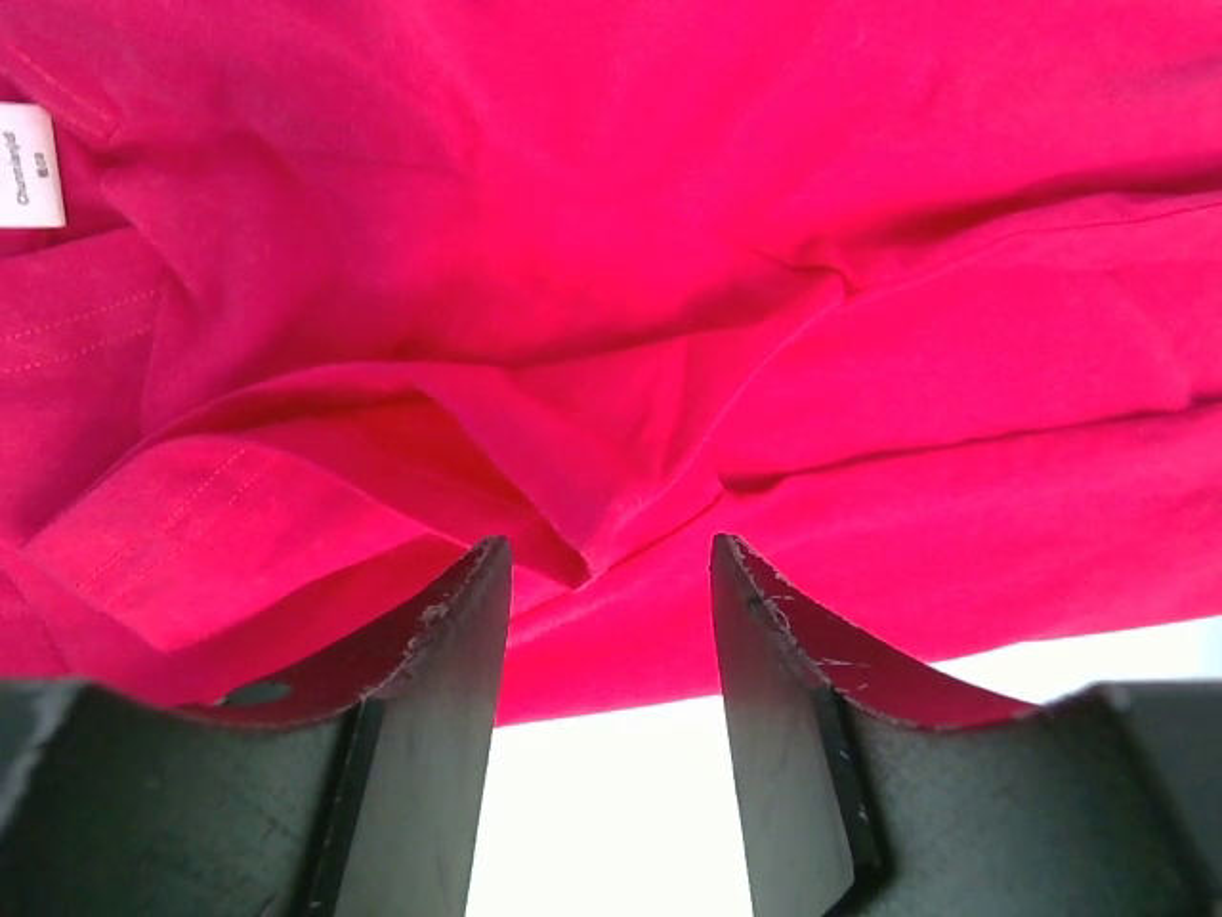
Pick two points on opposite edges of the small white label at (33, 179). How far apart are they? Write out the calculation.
Real size ≈ 2.5 cm
Edge pixels: (33, 106), (33, 228)
Size in pixels = 228 − 106 = 122 px
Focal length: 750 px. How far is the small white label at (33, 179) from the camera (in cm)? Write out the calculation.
Depth = focal length × real size / size in pixels = 750 × 2.5 / 122 = 15.4 cm
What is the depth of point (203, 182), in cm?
17.0
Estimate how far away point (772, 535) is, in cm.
24.4
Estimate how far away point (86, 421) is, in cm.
17.7
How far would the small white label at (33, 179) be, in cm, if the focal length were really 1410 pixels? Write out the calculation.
Depth = focal length × real size / size in pixels = 1410 × 2.5 / 122 = 28.9 cm
